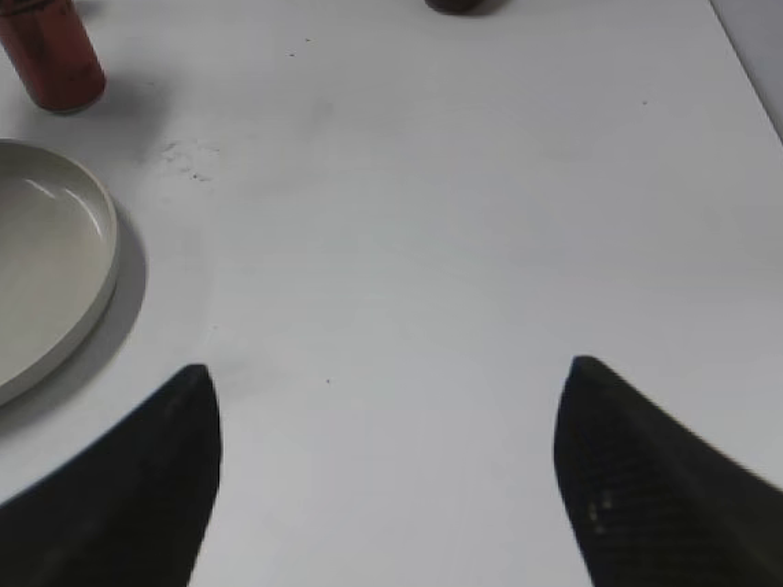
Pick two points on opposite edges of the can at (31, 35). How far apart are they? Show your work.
Actual span ≈ 5.9 cm
Edges: (4, 49), (76, 12)
Apparent span = √((76 - 4)² + (49 - 12)²) = 81 px
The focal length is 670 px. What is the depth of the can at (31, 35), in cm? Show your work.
Depth = focal length × actual span / apparent span = 670 × 5.9 / 81 = 48.8 cm
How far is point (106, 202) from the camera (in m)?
0.436
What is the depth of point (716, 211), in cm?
44.7
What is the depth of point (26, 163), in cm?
46.3
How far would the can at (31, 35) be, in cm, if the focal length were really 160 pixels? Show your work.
Depth = focal length × actual span / apparent span = 160 × 5.9 / 81 = 11.7 cm
